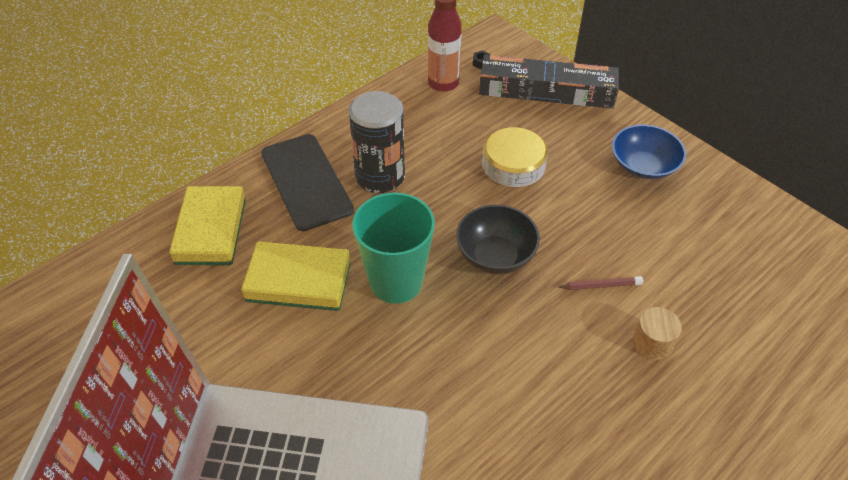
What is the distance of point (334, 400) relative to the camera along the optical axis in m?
0.805

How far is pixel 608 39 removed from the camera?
145.9 centimetres

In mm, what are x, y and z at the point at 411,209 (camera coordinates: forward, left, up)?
(869, 14, 34)

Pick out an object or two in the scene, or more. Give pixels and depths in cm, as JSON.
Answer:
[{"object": "sponge", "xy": [208, 225], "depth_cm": 94.0}, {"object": "pencil", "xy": [602, 283], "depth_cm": 90.4}]

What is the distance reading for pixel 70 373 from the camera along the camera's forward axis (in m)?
0.581

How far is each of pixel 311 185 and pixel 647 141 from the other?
457 millimetres

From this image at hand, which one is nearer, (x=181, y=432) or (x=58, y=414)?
(x=58, y=414)

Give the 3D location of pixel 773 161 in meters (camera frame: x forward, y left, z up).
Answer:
(1.320, -0.596, 0.134)

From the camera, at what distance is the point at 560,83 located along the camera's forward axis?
1092mm

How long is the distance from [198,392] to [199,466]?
0.074m

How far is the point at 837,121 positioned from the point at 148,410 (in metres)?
1.068

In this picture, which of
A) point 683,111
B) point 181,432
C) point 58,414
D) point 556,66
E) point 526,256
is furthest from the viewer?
point 683,111

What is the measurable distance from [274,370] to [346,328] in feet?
0.303

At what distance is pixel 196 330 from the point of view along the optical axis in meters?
0.874

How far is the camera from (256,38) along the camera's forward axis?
8.797 ft

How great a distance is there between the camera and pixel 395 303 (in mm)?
897

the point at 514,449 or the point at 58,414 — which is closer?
the point at 58,414

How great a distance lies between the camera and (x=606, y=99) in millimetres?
1101
